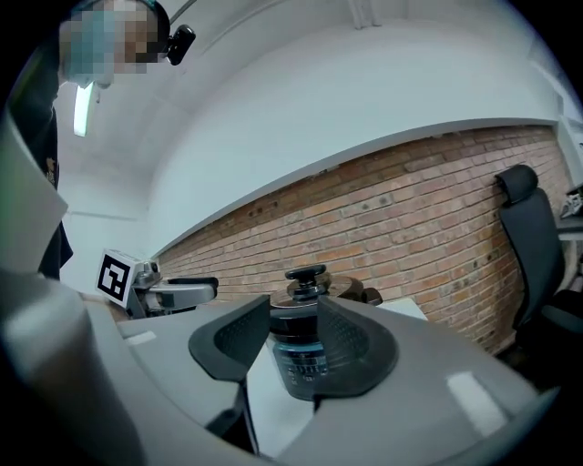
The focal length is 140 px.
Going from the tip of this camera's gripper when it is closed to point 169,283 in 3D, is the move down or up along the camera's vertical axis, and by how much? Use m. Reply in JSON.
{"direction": "down", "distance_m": 0.045}

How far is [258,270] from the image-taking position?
81.3 cm

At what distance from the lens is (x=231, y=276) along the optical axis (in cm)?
91.1

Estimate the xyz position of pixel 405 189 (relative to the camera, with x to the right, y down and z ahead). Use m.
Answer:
(0.509, -0.178, 0.511)

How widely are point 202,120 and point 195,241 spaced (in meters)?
1.318

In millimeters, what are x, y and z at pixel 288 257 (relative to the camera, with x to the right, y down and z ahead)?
(-29, 154, 733)

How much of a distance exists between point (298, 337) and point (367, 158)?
0.748 m

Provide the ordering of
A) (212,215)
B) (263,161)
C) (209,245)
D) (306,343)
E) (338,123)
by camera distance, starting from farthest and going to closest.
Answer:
1. (209,245)
2. (212,215)
3. (263,161)
4. (338,123)
5. (306,343)

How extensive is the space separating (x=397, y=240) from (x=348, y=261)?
0.241 meters

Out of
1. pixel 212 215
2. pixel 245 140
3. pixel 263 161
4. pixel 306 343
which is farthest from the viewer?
pixel 212 215

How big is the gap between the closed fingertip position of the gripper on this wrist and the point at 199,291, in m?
0.147

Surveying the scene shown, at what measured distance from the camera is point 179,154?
1.275 metres

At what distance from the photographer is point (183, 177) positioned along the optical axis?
1.119 meters

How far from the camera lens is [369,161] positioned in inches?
23.04

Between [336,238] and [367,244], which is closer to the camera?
[367,244]

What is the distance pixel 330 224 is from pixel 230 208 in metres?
0.618

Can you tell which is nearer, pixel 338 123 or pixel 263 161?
pixel 338 123

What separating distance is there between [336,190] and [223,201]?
0.666 metres

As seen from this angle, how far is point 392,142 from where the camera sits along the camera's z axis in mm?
475

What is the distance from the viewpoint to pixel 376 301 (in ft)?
0.754

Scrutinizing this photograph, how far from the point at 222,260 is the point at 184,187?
0.830m

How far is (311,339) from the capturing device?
0.177m

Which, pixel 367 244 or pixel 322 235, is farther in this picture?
pixel 322 235

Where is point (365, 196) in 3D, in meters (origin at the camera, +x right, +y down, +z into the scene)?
(0.335, -0.152, 0.589)

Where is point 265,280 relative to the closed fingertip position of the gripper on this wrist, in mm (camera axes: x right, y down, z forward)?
(-162, 260, 680)

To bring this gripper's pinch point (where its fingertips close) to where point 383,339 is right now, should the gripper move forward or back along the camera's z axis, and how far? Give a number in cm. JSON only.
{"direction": "back", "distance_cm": 5.8}

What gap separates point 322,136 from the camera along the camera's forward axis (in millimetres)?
551
